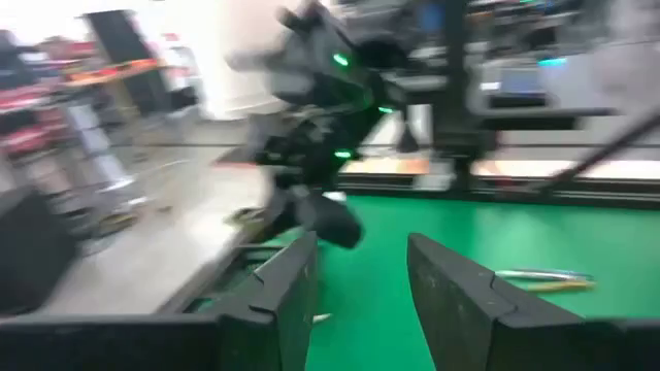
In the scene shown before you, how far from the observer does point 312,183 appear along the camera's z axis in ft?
1.08

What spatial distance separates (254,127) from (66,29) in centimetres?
483.2

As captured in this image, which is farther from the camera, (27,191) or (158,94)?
(158,94)

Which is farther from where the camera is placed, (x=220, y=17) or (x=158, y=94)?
(x=158, y=94)

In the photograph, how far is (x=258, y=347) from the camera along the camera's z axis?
47 mm

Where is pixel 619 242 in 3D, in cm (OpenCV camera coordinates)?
(41.3, 7.8, 47.7)

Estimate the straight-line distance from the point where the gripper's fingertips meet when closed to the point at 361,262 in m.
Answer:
0.45

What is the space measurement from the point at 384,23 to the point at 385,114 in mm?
83

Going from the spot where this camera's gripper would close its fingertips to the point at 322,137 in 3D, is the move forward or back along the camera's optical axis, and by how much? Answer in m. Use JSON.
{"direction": "forward", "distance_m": 0.203}

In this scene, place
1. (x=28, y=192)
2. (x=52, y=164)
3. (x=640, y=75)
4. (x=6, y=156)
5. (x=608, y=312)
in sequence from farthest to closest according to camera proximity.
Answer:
(x=52, y=164), (x=640, y=75), (x=6, y=156), (x=28, y=192), (x=608, y=312)

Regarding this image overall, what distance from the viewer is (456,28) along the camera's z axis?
1.645 feet

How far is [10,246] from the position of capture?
1811 mm

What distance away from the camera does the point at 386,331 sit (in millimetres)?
424

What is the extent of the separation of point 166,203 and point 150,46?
2535 mm

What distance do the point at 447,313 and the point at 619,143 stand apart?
59.1 cm

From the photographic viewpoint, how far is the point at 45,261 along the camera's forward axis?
6.628 ft

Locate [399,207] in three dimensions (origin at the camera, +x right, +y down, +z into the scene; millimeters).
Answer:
(132, 38, 664)

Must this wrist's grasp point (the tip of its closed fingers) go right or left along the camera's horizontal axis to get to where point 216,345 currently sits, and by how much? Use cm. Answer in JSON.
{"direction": "left", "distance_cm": 2.3}

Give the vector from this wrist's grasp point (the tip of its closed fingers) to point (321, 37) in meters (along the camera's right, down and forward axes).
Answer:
(-0.019, -0.136, 0.148)

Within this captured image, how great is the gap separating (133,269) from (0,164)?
1572 mm

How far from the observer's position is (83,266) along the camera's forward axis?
2.25 meters

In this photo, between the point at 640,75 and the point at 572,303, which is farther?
the point at 640,75

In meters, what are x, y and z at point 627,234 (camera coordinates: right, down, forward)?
(0.435, 0.068, 0.488)

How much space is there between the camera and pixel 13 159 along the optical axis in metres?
2.59

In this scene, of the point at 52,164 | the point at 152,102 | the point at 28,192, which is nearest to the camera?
the point at 28,192

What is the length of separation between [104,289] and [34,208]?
67.3cm

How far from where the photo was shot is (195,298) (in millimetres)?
521
